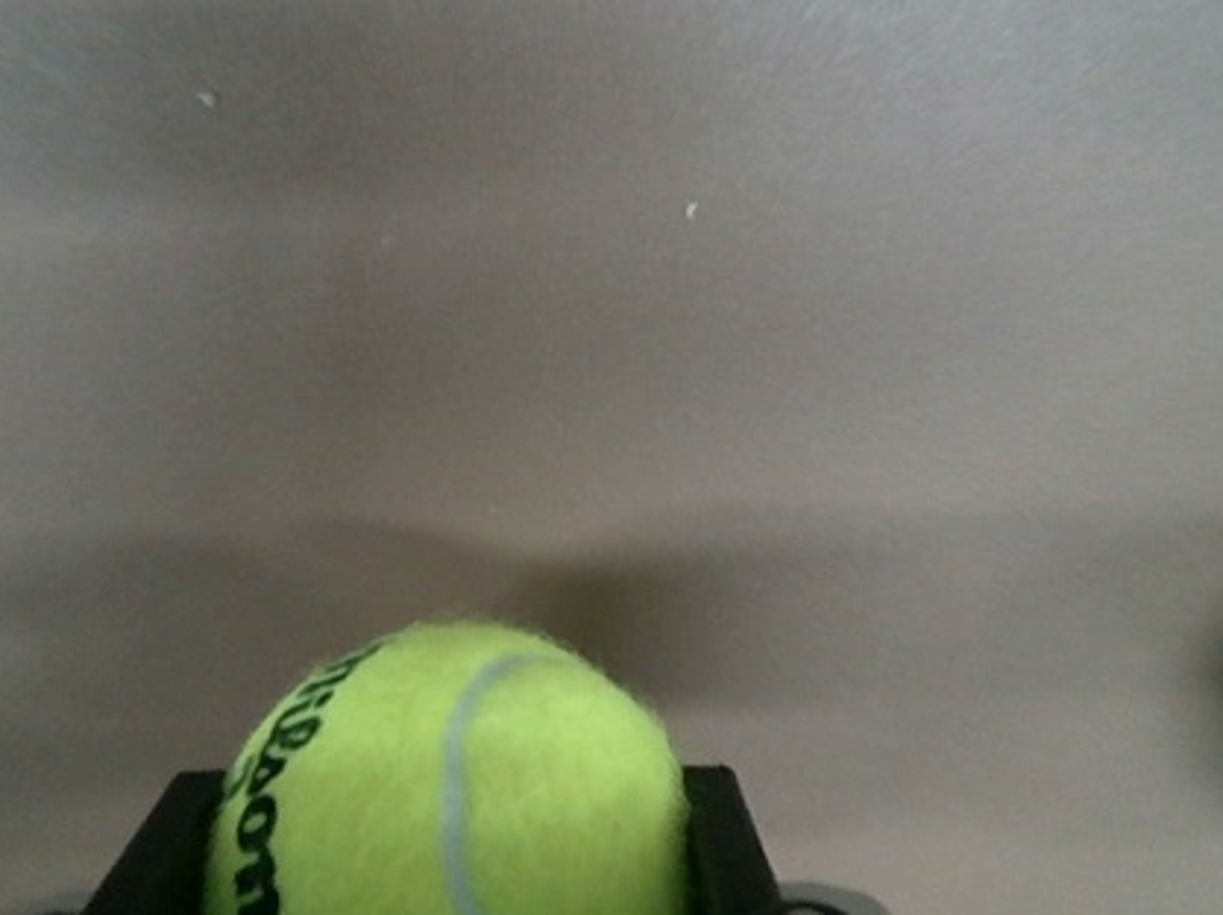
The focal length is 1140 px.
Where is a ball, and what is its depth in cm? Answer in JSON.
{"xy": [447, 904], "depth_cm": 12.2}
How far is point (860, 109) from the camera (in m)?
0.164
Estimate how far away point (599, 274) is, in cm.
17.4
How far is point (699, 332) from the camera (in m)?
0.177
